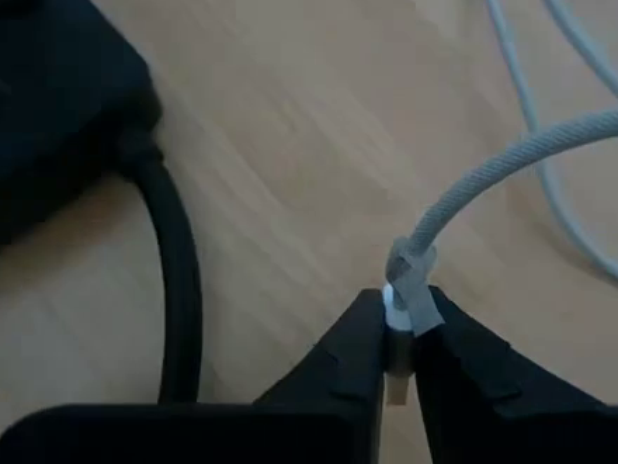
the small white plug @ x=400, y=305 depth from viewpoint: 90 millimeters
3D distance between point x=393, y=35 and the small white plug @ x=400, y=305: 124 millimeters
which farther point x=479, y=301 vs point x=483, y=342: point x=479, y=301
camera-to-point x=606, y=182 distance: 159 millimeters
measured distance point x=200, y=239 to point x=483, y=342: 96 millimeters
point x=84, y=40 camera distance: 131 millimeters
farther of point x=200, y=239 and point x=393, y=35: point x=393, y=35
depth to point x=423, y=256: 89 millimeters
